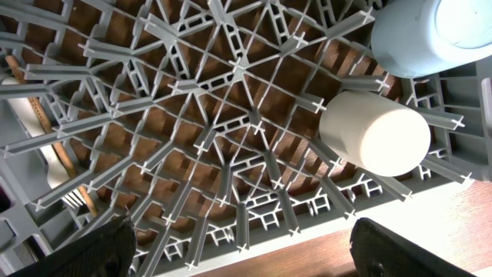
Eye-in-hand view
[request] For the grey rack @ (x=239, y=65), what's the left/right correction for the gripper?
[reply] Should be 0.6 cm left.
